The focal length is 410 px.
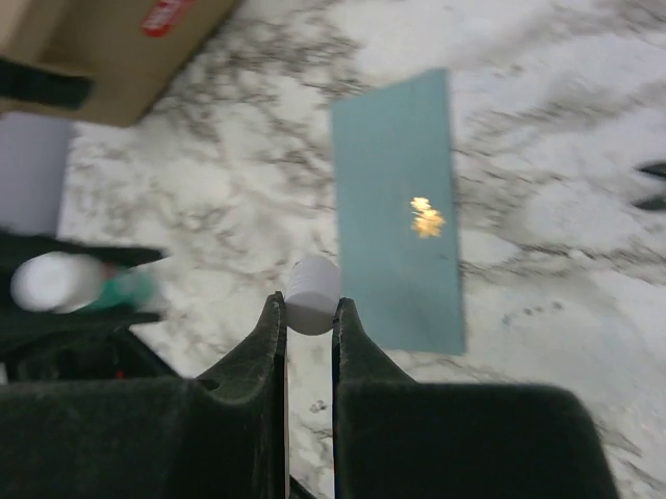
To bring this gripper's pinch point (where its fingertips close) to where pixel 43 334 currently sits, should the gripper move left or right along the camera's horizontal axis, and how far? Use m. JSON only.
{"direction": "left", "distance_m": 0.113}

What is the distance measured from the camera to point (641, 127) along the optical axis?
246mm

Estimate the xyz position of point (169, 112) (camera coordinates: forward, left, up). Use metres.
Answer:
(0.510, 0.210, 0.176)

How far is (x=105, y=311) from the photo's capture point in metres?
0.162

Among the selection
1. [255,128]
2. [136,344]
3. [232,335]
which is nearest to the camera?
[255,128]

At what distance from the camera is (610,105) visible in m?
0.254

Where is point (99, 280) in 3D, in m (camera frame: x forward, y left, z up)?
(0.150, 0.088, -0.010)

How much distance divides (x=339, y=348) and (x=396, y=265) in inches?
9.87

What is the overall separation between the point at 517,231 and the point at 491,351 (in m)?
0.091

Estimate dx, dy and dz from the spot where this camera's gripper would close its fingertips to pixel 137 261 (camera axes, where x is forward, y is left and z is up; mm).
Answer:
(22, 78, 16)

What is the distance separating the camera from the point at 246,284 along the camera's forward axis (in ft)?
1.461

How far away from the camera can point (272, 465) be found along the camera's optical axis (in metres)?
0.068

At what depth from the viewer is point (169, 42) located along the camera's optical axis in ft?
1.428

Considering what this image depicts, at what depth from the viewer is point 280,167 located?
41.0 centimetres

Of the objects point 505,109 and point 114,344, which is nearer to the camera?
point 505,109

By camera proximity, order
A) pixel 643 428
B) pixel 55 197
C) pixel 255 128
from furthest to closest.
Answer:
pixel 55 197, pixel 255 128, pixel 643 428

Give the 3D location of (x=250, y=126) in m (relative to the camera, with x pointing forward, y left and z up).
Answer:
(0.431, 0.091, 0.134)

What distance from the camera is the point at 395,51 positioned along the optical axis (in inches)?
13.17

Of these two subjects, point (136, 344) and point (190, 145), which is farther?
point (136, 344)

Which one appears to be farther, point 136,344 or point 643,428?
point 136,344

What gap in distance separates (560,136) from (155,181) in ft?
1.536

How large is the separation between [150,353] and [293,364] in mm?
527

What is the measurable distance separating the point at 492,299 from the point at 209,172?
0.338 metres

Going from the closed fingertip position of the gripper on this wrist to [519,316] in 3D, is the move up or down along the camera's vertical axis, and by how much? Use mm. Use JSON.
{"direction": "down", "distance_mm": 26}

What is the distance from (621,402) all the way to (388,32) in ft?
1.058

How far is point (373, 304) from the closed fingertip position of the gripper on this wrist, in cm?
21.1

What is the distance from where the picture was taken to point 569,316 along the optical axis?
0.895 ft
